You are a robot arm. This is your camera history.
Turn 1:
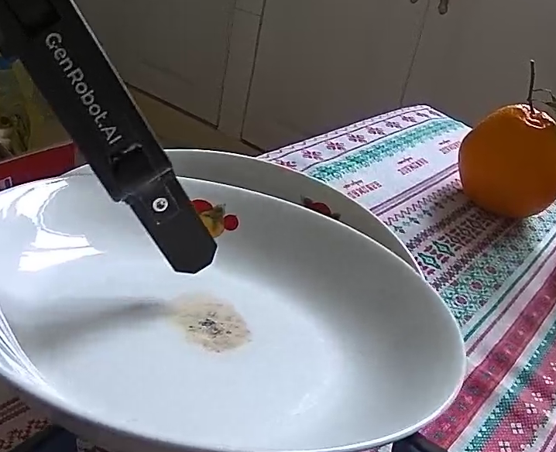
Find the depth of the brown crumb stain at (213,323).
177 mm.

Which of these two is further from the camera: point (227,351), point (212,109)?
Point (212,109).

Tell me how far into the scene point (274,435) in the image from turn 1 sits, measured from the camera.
138 mm.

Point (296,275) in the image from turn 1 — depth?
195 mm.

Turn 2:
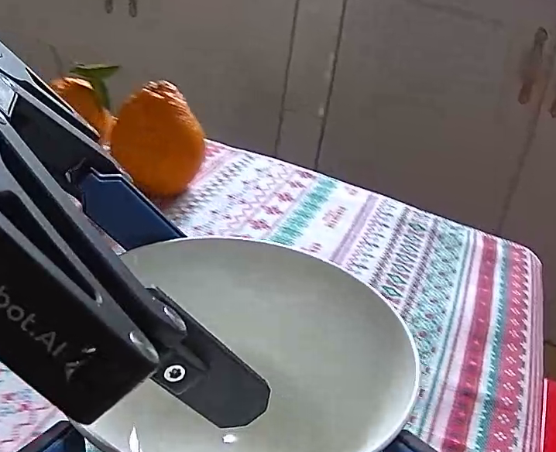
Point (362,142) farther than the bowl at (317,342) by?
901 mm.

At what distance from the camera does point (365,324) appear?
178 mm.

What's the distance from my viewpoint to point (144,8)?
1097 mm.

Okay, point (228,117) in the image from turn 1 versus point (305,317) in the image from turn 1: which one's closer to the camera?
Point (305,317) in the image from turn 1.

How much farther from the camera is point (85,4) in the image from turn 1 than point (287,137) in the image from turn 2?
468 mm.

